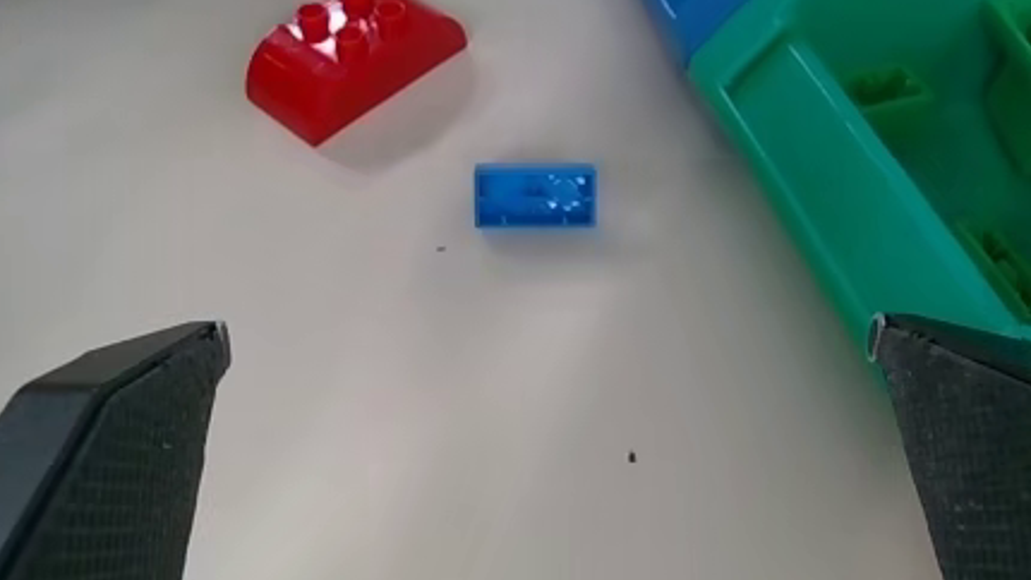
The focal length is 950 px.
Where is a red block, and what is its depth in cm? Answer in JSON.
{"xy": [356, 46], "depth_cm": 26.1}
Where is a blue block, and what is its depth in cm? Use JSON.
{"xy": [540, 195], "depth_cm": 24.0}
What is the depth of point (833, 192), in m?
0.206
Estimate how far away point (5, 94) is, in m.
0.275
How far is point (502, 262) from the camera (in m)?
0.239
